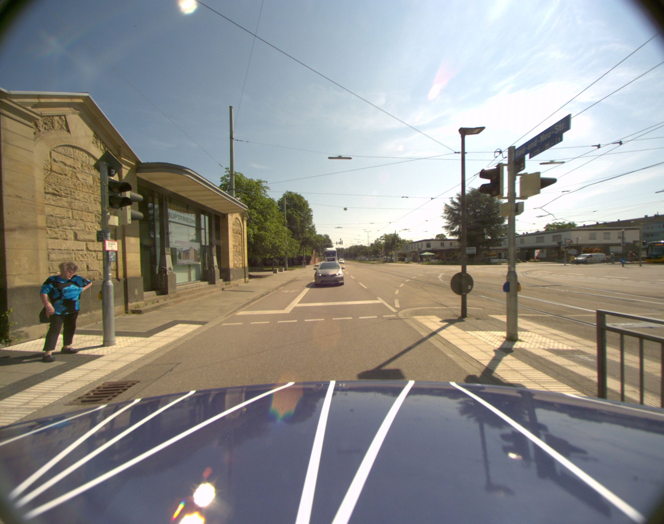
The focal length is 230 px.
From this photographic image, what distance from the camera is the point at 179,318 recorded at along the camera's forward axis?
6753 millimetres

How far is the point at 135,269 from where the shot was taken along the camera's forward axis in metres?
7.65

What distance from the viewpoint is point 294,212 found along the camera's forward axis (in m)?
39.8

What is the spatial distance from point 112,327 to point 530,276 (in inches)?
968

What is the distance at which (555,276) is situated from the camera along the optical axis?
1782 centimetres

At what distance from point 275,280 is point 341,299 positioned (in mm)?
10137

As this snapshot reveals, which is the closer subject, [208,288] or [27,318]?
[27,318]

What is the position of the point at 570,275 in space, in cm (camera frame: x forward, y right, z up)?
(1814, 1842, -89)

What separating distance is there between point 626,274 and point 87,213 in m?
31.9

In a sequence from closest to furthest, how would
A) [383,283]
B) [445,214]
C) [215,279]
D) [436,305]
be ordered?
1. [436,305]
2. [215,279]
3. [383,283]
4. [445,214]

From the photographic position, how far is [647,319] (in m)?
6.07

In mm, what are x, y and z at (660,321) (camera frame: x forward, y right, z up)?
(5960, 8349, -1447)

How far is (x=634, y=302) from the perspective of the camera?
26.8 ft

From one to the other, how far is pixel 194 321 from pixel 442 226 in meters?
65.9

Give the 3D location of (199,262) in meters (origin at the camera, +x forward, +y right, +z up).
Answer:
(11.19, -6.41, 0.08)

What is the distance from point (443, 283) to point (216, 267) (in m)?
13.5

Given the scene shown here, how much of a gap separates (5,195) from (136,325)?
3.43 metres

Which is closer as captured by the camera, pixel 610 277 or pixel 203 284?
pixel 203 284

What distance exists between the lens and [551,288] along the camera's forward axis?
1155 cm

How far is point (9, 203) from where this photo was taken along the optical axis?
14.0ft

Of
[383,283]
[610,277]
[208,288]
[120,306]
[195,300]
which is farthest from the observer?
[610,277]

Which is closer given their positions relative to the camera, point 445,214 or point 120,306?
point 120,306

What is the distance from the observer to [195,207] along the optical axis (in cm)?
1040
